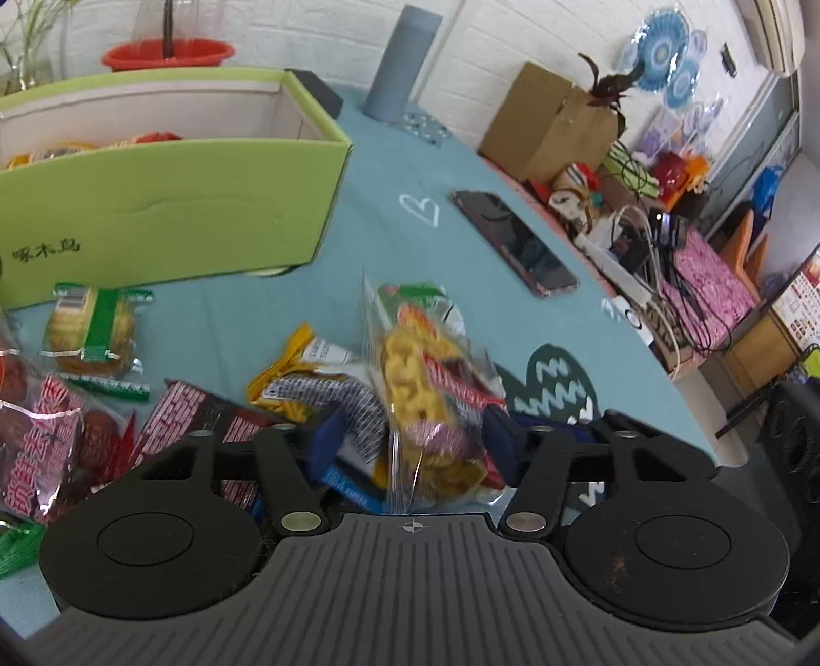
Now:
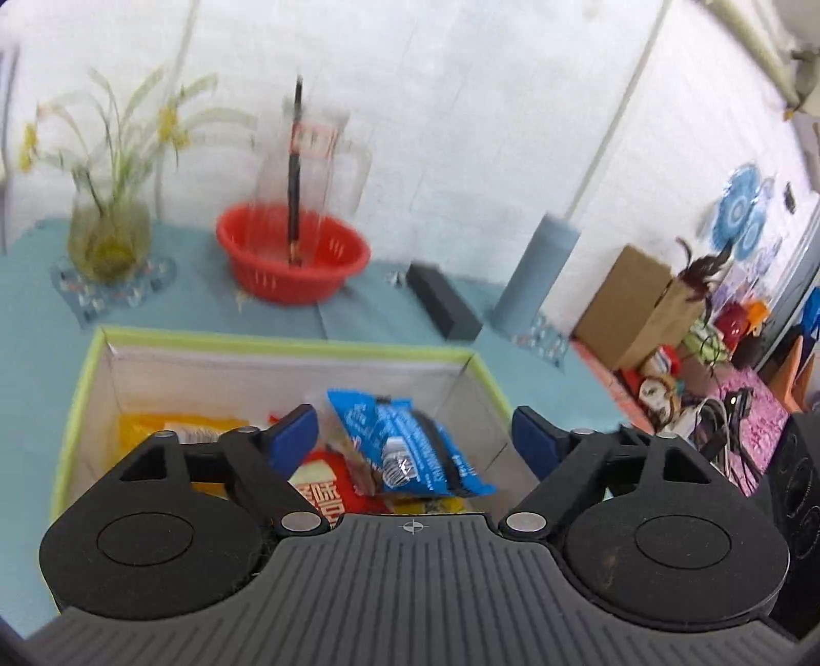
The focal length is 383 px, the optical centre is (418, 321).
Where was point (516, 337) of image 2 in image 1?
[388, 121]
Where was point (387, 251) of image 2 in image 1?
[265, 67]
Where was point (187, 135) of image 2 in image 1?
[79, 0]
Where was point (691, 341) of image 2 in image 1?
[610, 164]
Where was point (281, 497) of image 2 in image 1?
on the gripper
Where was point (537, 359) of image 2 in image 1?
[412, 138]
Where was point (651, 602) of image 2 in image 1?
on the gripper
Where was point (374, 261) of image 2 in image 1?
hidden
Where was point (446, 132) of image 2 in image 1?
out of view
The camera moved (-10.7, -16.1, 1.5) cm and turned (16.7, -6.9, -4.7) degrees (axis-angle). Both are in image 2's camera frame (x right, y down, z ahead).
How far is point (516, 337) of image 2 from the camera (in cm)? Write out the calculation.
Same point in image 1: (388, 121)
Lens distortion: too large to triangulate
Depth by eye ≈ 56.1 cm
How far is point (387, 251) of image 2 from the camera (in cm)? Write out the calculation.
Same point in image 1: (265, 67)
Lens distortion: too large to triangulate
Depth by eye ≈ 60.1 cm
